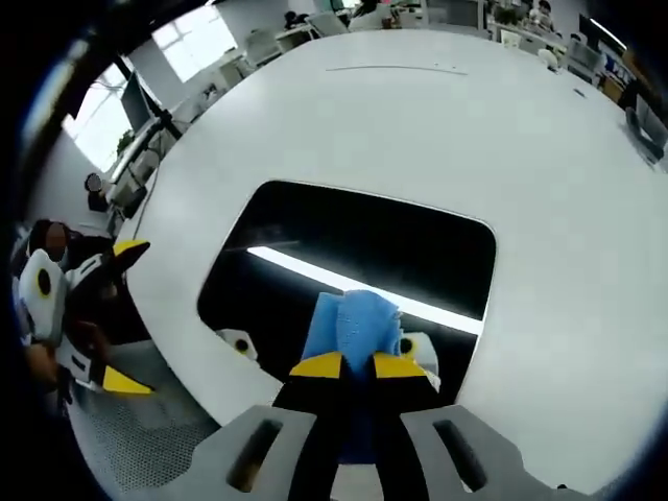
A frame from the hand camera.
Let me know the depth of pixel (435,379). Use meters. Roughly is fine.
About 0.11m.
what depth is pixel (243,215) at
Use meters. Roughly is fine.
0.21m.
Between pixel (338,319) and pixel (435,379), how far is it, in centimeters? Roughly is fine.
I'd say 7cm.
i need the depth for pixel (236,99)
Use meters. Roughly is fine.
The camera is 0.45m from pixel (236,99).
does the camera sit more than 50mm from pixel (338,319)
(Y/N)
Y
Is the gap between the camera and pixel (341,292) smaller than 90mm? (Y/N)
N
